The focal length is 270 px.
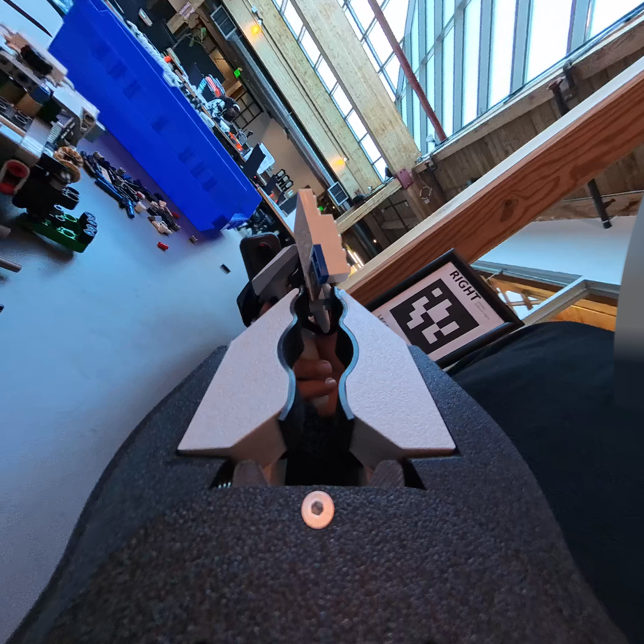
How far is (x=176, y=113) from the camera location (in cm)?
37.0

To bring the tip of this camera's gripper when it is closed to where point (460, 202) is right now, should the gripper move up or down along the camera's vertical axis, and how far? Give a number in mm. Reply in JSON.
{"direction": "up", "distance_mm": 356}

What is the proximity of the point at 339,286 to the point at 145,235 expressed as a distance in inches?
28.16

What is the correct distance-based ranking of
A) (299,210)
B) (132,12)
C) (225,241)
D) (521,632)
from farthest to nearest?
(132,12) > (225,241) > (299,210) > (521,632)

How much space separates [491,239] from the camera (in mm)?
831

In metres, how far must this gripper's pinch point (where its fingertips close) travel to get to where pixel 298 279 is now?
0.052

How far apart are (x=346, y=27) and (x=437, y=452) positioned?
20.833ft

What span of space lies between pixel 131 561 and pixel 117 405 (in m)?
0.134

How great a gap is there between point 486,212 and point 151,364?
939 mm

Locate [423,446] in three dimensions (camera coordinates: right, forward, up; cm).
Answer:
(2.4, 6.4, -3.0)

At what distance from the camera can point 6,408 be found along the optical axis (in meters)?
0.110

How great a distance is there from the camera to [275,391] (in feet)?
0.257

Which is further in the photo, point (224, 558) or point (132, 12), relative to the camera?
point (132, 12)

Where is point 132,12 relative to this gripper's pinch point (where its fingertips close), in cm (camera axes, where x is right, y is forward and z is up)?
(-184.1, 247.9, 300.3)

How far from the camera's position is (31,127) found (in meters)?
0.154

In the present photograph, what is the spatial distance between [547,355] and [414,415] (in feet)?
1.008

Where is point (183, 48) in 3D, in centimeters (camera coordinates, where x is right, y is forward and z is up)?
(-249.1, 486.4, 493.1)

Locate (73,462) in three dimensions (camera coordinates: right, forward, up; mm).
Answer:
(-108, 118, -61)

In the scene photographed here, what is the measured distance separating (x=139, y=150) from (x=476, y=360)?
55.0cm

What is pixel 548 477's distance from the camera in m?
0.187

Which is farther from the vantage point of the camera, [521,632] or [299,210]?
[299,210]

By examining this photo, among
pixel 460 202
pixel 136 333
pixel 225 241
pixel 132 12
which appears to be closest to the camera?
pixel 136 333

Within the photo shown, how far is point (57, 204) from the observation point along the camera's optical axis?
16.6 centimetres

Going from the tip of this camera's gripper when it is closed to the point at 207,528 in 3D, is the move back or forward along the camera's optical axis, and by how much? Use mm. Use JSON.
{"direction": "back", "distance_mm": 105}

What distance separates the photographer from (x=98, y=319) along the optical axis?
17.3cm

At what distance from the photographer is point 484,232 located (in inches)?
32.44
